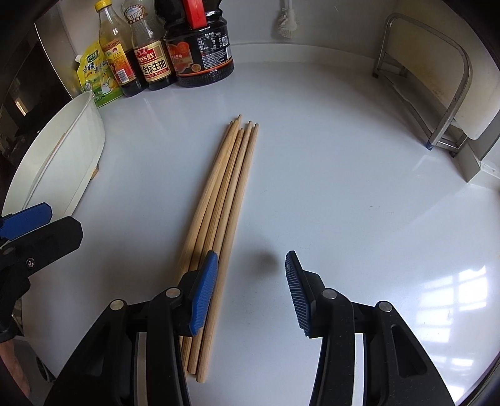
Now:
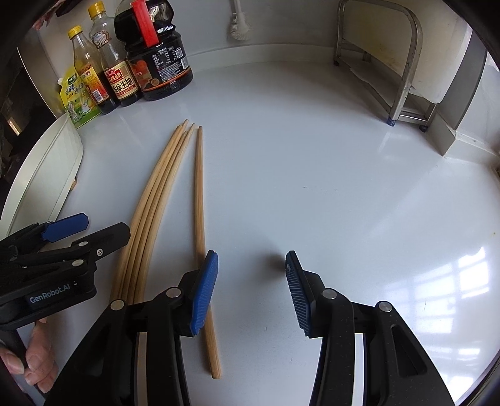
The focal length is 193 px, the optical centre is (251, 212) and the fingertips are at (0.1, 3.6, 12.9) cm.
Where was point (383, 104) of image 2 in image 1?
[424, 128]
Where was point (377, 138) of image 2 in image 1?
[411, 159]
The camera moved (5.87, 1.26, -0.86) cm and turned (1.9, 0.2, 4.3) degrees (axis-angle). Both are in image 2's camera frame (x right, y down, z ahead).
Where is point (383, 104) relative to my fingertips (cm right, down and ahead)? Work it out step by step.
Same point in image 1: (424, 128)
Lens distortion: too large to triangulate
Estimated depth ≈ 18.0 cm
Right of the camera ≈ 17.7 cm
Down from the camera ≈ -14.5 cm
From the fingertips = (right, down, depth) - fingertips = (17.7, -14.5, 18.0) - (0.1, 3.6, 12.9) = (17.6, -18.1, 5.1) cm
Would the fingertips close on that exact spot? no
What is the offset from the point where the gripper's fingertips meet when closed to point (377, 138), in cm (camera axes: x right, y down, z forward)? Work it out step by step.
Same point in image 1: (411, 159)
Lens distortion: too large to triangulate
Estimated depth ≈ 17.2 cm
Right of the camera ≈ 14.3 cm
Down from the camera ≈ -8.4 cm
From the fingertips = (right, down, depth) - fingertips = (14.3, -8.4, 17.2) - (0.1, 3.6, 12.9) = (14.2, -12.0, 4.3) cm
Would the fingertips close on that exact spot? no
